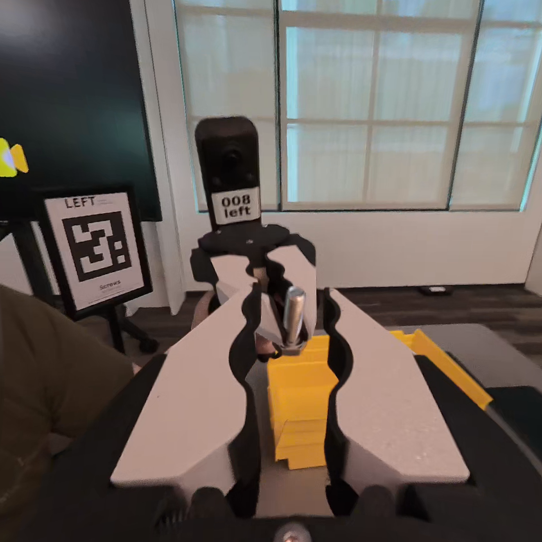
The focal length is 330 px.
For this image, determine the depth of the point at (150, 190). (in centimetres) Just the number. 145.2
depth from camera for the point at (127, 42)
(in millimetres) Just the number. 1326
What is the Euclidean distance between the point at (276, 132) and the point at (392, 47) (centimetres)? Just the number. 107.4
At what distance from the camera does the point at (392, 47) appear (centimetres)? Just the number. 273.6
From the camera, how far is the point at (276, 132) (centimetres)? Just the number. 289.0
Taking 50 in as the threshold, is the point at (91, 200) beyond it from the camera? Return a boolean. false
